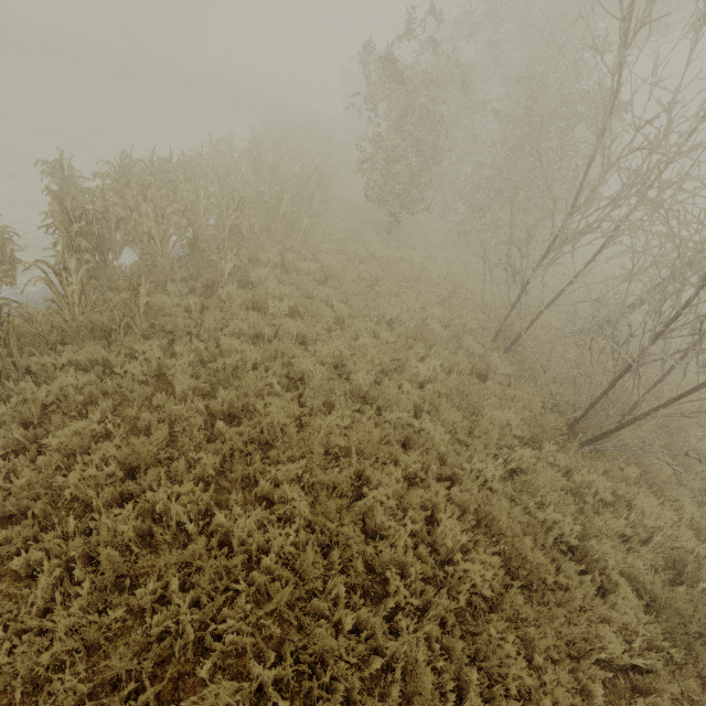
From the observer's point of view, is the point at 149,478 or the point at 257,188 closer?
the point at 149,478

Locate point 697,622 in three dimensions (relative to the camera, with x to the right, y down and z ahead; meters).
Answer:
(4.66, 3.64, 4.77)

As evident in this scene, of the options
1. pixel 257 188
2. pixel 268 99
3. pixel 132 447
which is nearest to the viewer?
pixel 132 447

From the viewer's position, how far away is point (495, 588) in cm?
418

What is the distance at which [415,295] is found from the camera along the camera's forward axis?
1022 centimetres

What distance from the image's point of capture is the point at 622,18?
18.3 feet

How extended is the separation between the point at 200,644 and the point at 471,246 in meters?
15.0

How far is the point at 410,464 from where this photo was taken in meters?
5.51

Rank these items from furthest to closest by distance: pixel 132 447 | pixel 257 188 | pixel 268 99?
pixel 268 99 → pixel 257 188 → pixel 132 447

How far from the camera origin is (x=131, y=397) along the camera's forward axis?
5492 mm

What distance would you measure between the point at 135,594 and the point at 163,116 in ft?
92.3

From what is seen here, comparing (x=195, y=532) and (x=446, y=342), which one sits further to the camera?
(x=446, y=342)

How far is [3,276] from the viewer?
6348 mm

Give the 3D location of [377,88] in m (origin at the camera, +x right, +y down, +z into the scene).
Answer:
(0.80, -8.54, 11.41)

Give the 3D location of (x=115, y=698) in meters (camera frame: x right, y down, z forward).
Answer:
(-1.98, 2.89, 2.95)

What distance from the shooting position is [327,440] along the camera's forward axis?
5715 millimetres

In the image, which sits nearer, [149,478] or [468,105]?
[149,478]

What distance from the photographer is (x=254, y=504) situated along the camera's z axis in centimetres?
477

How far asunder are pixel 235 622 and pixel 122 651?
980 mm

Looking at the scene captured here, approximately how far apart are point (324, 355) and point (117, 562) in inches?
170

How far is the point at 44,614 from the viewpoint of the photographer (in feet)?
11.3

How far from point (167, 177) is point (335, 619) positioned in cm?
1143

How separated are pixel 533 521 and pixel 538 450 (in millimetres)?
2027
